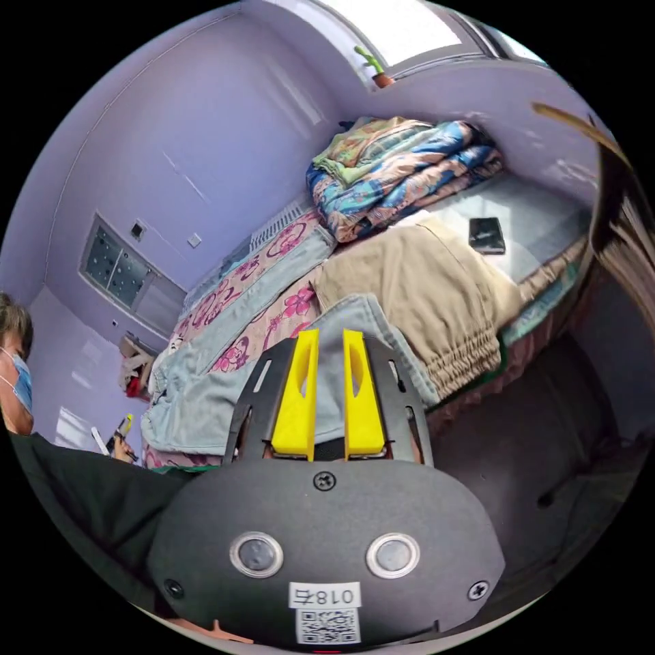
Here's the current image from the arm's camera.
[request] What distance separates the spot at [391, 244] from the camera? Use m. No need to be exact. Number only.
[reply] 0.39
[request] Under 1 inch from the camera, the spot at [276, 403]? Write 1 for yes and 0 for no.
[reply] 0
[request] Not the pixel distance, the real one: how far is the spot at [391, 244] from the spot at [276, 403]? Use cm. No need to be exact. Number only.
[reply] 42
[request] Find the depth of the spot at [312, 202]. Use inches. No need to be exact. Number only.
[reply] 44
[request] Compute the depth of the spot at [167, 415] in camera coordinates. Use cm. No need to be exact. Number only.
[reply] 65
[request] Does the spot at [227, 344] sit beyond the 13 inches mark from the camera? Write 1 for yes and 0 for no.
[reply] 1
